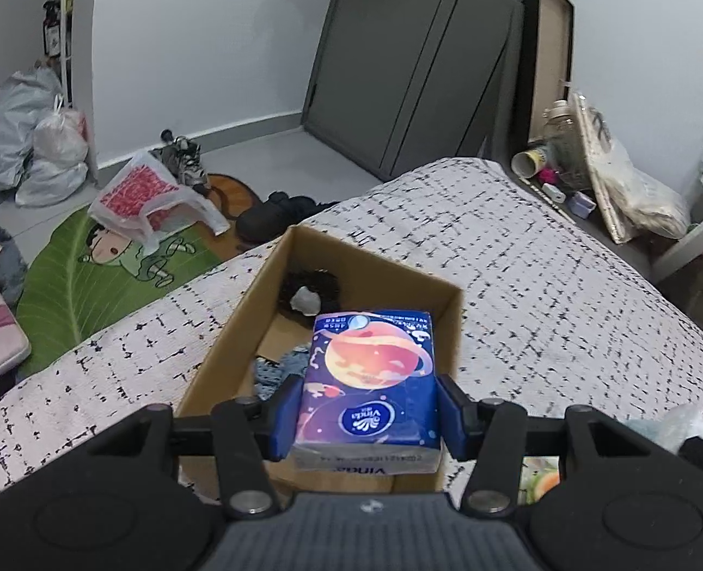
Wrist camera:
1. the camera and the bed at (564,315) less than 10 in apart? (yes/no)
No.
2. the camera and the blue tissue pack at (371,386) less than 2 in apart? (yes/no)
No.
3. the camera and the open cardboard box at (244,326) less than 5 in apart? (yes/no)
No.
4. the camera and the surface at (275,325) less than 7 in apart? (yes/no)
No.
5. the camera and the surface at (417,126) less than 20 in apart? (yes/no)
No.
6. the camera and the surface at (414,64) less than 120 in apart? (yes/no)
Yes.
